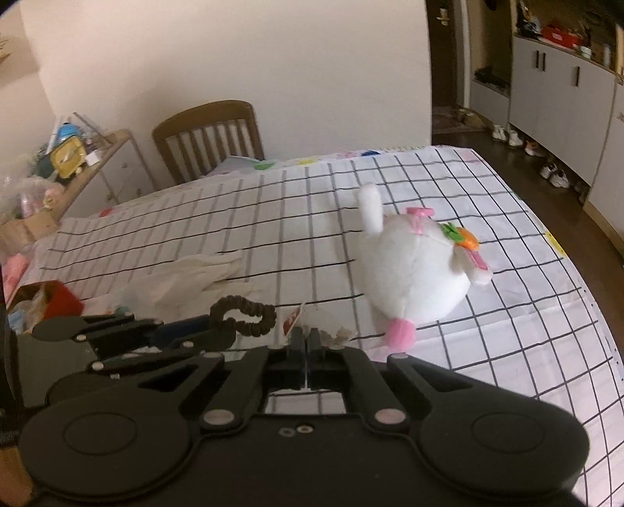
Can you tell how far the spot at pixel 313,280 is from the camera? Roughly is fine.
Around 0.31 m.
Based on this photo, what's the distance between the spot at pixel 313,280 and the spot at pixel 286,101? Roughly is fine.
My estimate is 0.97 m.
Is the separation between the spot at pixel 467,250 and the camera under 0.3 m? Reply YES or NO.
YES
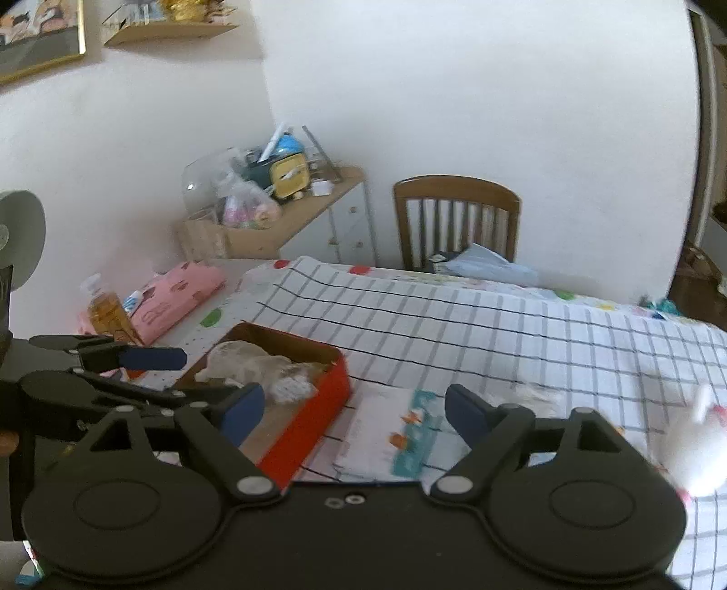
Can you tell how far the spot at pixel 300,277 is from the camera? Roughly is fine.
Around 0.64 m.
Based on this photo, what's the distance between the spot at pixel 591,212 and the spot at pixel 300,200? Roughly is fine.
My estimate is 1.01 m.
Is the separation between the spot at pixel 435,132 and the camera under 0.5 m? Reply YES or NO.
NO
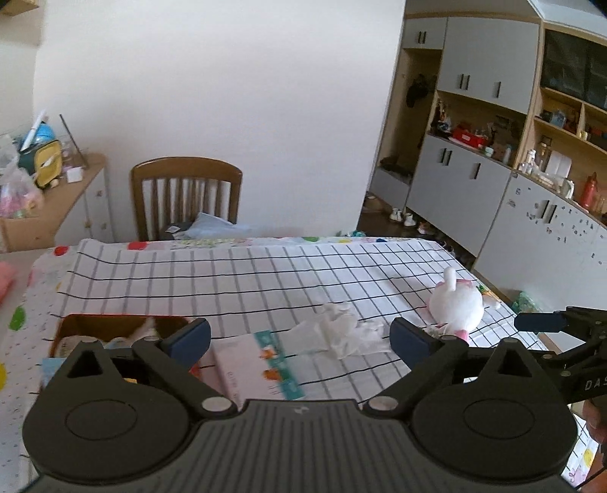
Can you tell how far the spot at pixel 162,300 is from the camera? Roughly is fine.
Around 0.42 m.
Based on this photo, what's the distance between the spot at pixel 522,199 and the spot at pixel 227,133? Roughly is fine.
My estimate is 2.01 m.
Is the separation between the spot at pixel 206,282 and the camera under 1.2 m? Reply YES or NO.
YES
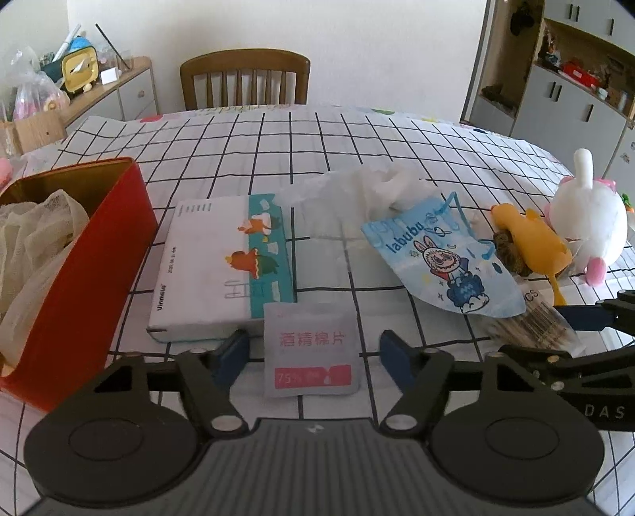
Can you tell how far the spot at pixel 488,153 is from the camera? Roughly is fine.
Around 0.38 m.
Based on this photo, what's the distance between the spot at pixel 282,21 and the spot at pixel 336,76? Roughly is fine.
My estimate is 0.30 m.
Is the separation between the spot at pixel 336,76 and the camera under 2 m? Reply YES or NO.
YES
